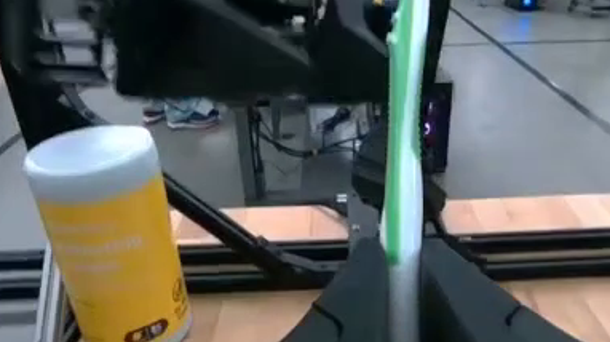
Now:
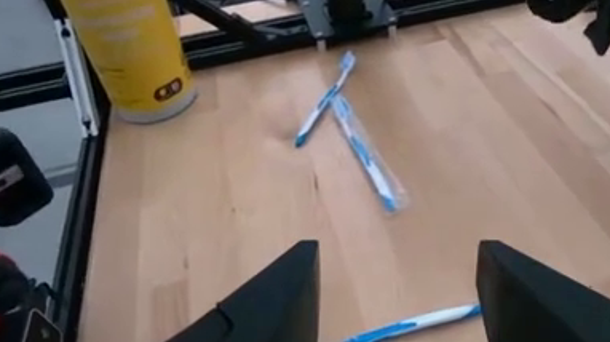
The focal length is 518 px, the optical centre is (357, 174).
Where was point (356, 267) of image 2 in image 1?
out of view
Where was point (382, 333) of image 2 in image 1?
out of view
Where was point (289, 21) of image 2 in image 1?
[330, 249]
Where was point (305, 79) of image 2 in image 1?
hidden
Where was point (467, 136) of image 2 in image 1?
out of view
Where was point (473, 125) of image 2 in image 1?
out of view
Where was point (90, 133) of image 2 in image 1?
out of view
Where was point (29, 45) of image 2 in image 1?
hidden
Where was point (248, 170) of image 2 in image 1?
out of view
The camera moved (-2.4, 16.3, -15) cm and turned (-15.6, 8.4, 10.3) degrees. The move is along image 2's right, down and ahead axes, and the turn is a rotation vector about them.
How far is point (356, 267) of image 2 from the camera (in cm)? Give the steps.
In image 1: out of view, so can't triangulate
Depth by eye ~ 46.5 cm
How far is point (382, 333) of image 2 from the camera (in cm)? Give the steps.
In image 1: out of view, so can't triangulate
Depth by eye ~ 41.2 cm
